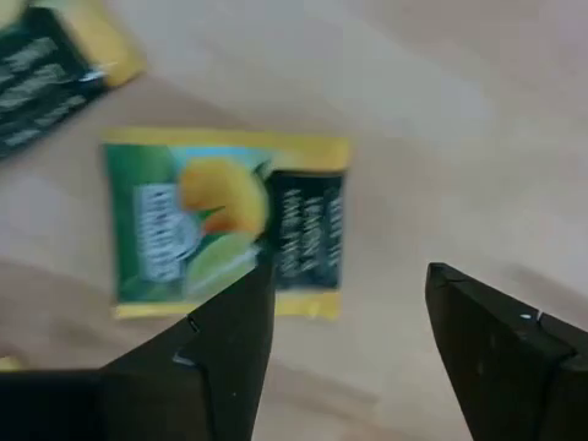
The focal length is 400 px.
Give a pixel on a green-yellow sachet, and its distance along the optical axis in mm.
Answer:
[227,227], 132 mm

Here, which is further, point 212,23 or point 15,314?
point 15,314

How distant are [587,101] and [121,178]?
15.8cm

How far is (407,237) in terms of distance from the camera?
0.14 m

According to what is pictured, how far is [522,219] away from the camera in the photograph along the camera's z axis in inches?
5.61

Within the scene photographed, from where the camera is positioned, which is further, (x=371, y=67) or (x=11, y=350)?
(x=11, y=350)

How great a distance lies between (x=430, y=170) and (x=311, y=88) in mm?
49

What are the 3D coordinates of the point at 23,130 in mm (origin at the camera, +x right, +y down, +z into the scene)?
(-78, -26, 121)

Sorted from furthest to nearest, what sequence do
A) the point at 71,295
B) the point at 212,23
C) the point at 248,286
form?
1. the point at 71,295
2. the point at 212,23
3. the point at 248,286

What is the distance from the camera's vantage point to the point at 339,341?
152 millimetres

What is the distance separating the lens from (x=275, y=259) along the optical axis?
0.449 feet

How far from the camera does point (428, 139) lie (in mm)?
131

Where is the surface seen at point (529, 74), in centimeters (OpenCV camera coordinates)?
(7.9, -4.9, 12.7)

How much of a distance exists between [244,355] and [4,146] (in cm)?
10.0

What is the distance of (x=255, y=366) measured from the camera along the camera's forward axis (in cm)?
8.6

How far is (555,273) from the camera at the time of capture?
0.15 metres

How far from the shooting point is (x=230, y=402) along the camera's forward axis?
69mm

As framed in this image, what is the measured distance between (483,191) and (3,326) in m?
0.17
